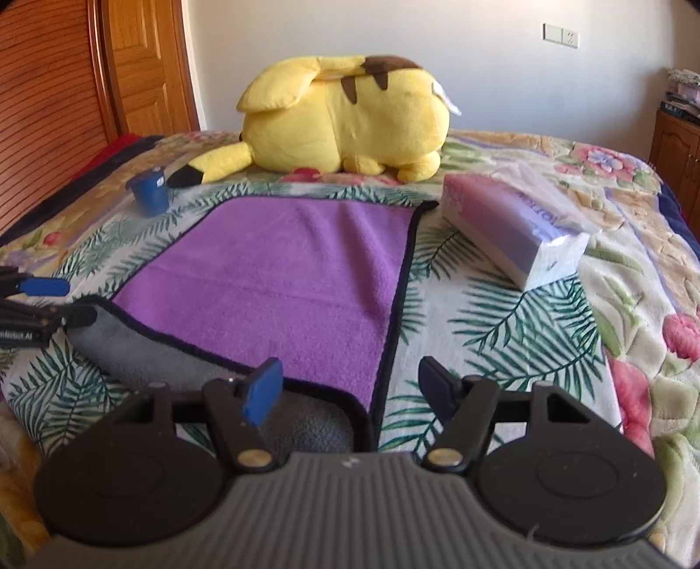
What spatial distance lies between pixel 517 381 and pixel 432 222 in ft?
0.71

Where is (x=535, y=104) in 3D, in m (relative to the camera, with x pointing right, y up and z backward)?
(0.817, 0.809, -1.102)

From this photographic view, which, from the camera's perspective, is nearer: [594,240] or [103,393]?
[103,393]

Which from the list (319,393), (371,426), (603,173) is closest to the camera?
(371,426)

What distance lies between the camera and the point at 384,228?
337 millimetres

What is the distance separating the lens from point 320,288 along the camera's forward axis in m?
0.27

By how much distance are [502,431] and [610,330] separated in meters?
0.19

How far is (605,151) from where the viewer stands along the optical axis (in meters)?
0.58

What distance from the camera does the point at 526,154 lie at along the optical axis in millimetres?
591

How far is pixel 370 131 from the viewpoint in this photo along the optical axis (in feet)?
1.57

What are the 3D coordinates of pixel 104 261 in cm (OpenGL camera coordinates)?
(-32.6, 3.3, -33.7)

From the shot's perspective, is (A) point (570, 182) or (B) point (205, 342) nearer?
(B) point (205, 342)

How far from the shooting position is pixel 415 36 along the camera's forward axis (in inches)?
42.49

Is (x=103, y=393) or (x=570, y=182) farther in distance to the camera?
(x=570, y=182)

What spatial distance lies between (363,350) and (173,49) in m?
1.89

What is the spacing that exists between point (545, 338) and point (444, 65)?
4.529ft

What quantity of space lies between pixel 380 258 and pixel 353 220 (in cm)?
7.6

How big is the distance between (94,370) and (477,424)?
0.29 meters

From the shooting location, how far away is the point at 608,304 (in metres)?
0.26

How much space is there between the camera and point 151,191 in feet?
1.31

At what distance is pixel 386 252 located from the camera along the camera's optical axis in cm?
30.0

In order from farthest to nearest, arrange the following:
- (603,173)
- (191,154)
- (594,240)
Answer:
(191,154) > (603,173) > (594,240)

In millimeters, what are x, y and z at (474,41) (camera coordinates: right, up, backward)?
(525, 1045, -1016)
